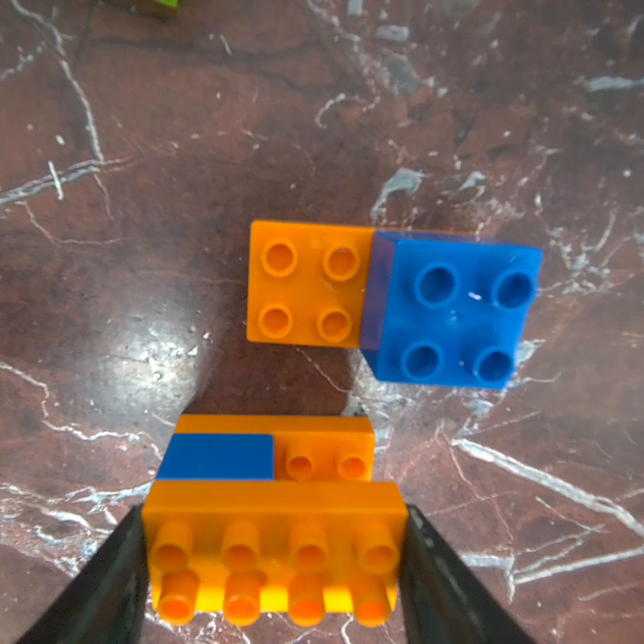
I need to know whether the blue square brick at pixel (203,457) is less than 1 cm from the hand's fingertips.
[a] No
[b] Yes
a
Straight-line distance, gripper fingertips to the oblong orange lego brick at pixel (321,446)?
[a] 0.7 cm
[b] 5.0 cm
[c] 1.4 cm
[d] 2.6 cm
d
